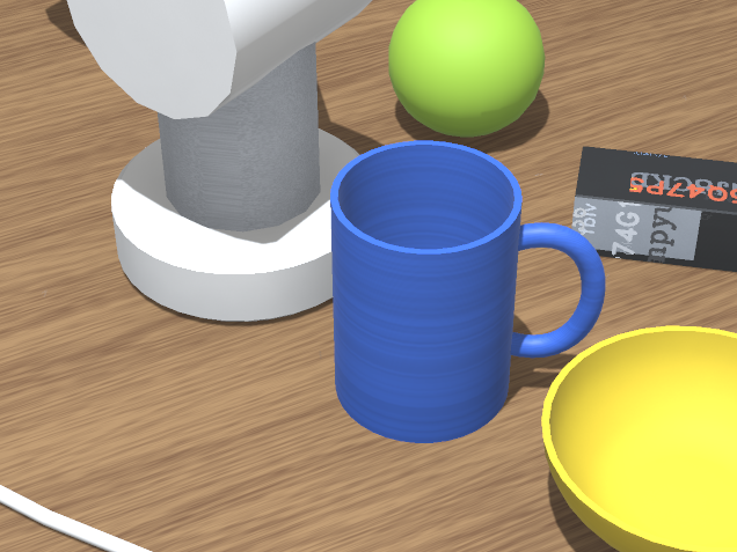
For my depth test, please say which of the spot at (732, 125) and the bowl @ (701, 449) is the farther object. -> the spot at (732, 125)
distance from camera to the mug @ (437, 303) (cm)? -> 59.2 cm, roughly.
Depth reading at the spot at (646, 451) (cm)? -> About 63.0 cm from the camera.
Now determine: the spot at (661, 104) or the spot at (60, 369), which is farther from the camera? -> Looks like the spot at (661, 104).
